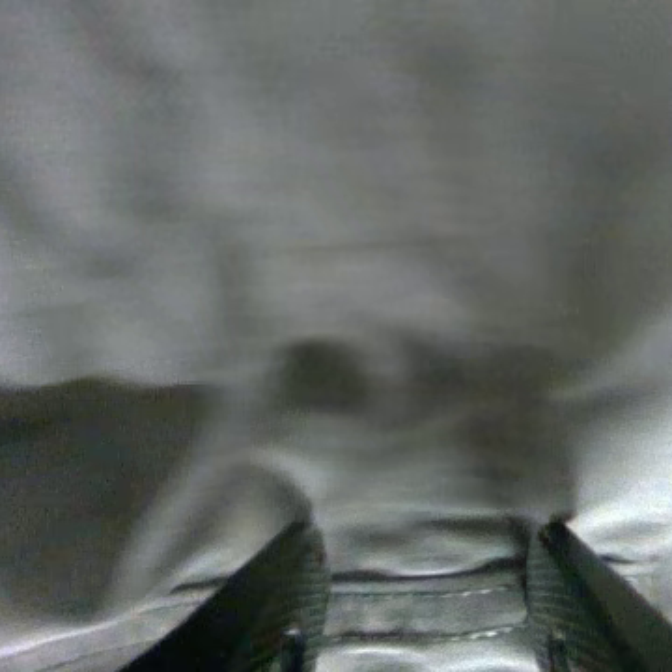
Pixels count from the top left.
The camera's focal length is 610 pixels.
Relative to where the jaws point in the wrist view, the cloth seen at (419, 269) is 4.3 cm up.
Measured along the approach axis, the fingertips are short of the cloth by 1.2 cm.
